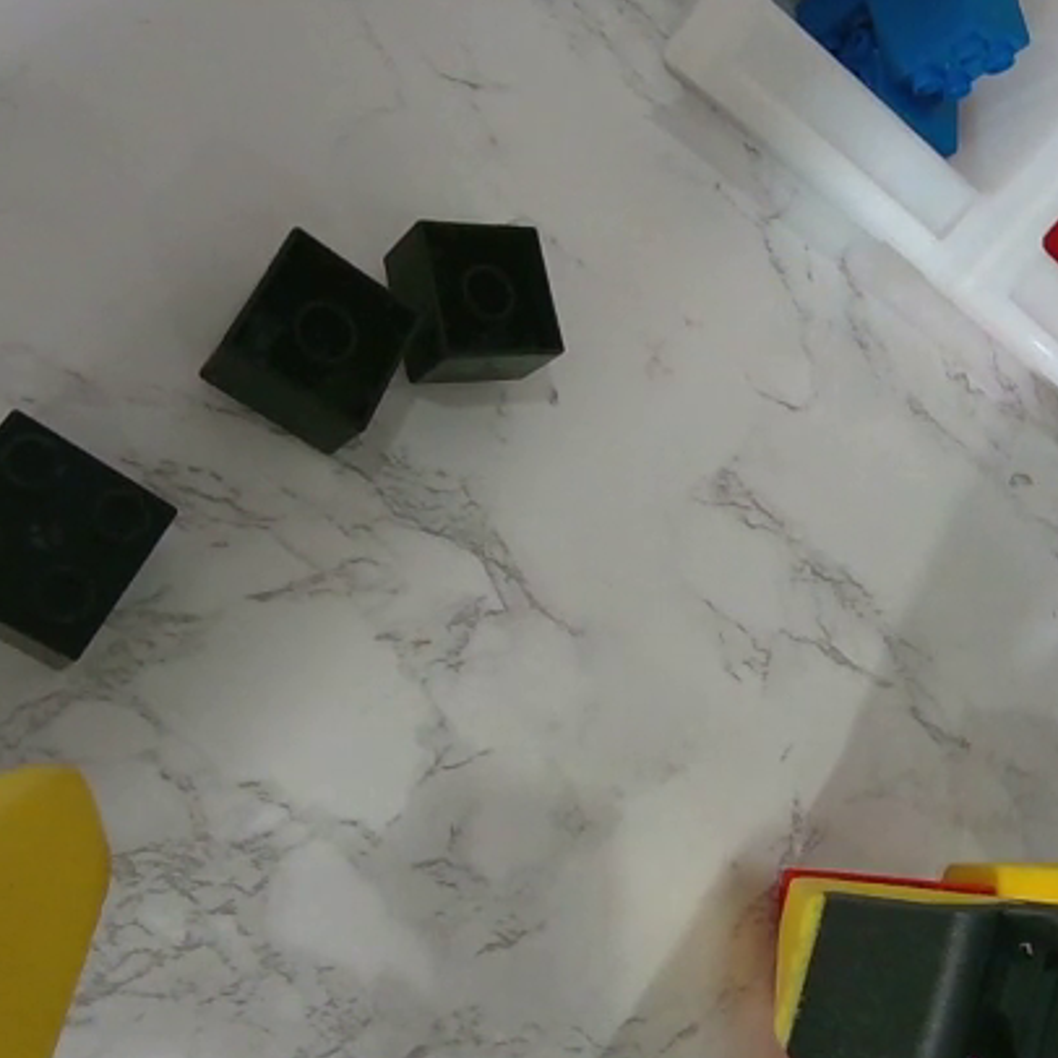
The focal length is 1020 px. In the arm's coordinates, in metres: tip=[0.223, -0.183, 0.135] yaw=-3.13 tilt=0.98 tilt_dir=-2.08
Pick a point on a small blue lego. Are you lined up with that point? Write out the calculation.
Small blue lego: at (947, 11)
Going straight down, the gripper lands at: (213, 807)
Error right in the image ≈ 0.169 m
Error up in the image ≈ 0.231 m
Image right, in the arm's axes = (cos(yaw), sin(yaw)) = (cos(-3.13), sin(-3.13)) = (-1.000, -0.012)
Image up, in the arm's axes = (-sin(yaw), cos(yaw)) = (0.012, -1.000)
Move = error right × image right + error up × image up = 0.169 × (-1.000, -0.012) + 0.231 × (0.012, -1.000) = (-0.166, -0.233) m
New position = tip + move = (0.223, -0.183) + (-0.166, -0.233) = (0.057, -0.416) m
Distance to move = √((-0.166)² + (-0.233)²) = 0.286 m
Lined up (within 0.02 m)? 0.286 ≥ 0.02, so no
